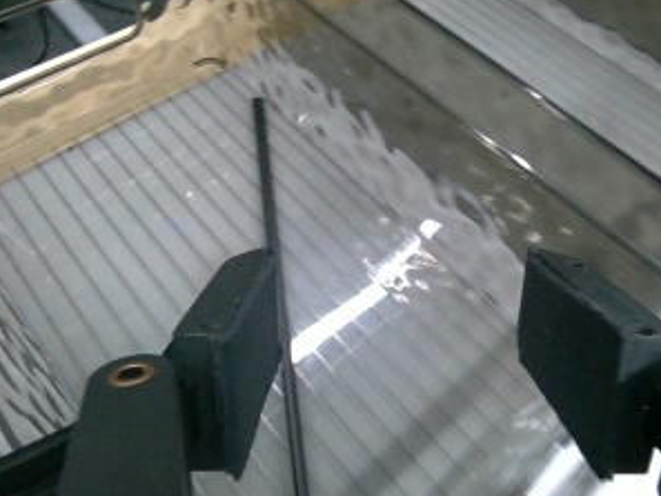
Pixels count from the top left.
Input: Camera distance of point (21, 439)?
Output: approx. 12.3 centimetres
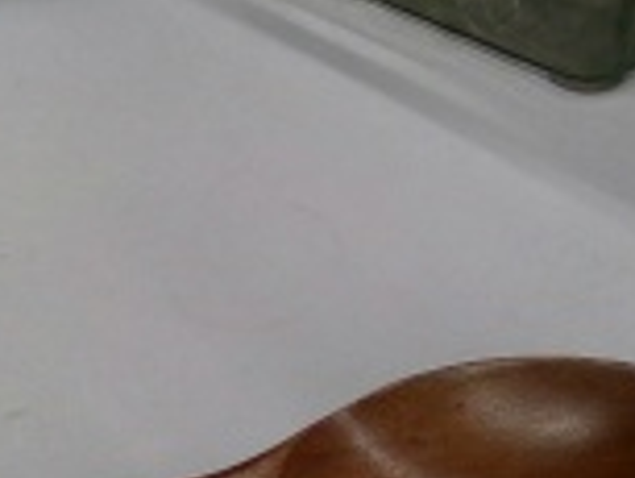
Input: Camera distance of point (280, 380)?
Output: approx. 17.3 centimetres
